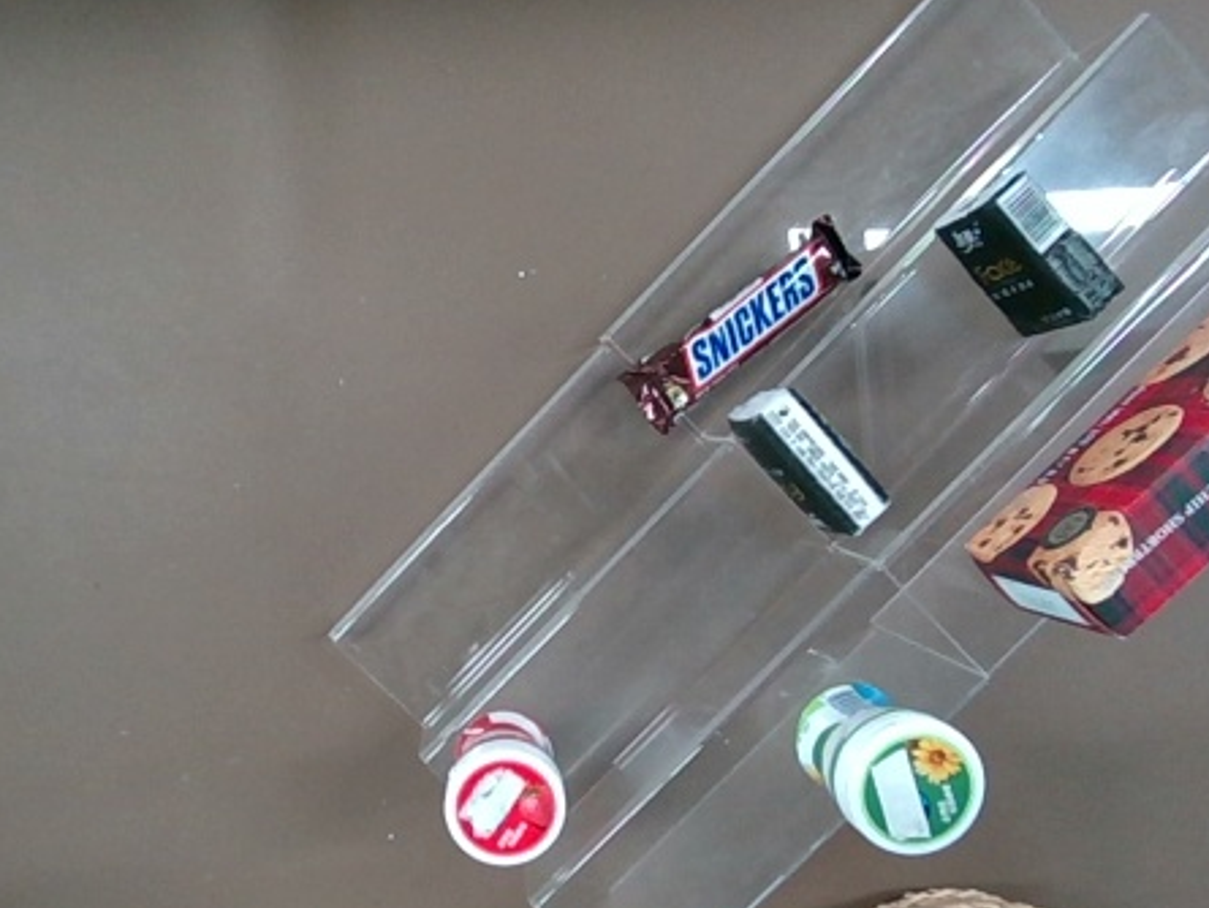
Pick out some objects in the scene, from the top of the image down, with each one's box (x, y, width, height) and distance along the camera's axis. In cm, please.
1. small black box: [937, 171, 185, 166]; 45.3 cm
2. chocolate candy bar: [622, 217, 239, 215]; 52.1 cm
3. chocolate candy bar: [728, 389, 160, 147]; 44.5 cm
4. white green bottle: [796, 682, 190, 174]; 37.3 cm
5. white red bottle: [443, 710, 125, 157]; 42.7 cm

